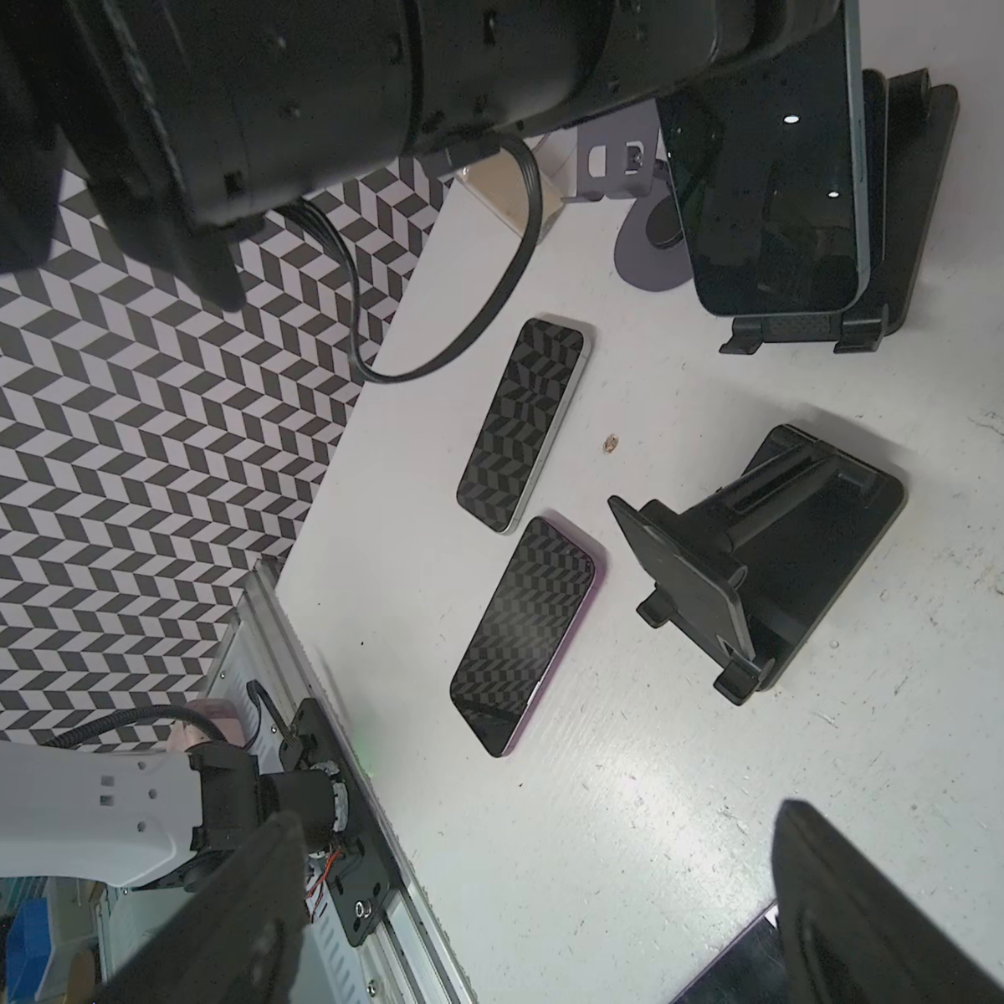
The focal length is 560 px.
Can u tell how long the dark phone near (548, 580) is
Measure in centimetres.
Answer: 14.2 cm
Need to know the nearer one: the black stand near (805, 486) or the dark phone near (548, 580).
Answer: The black stand
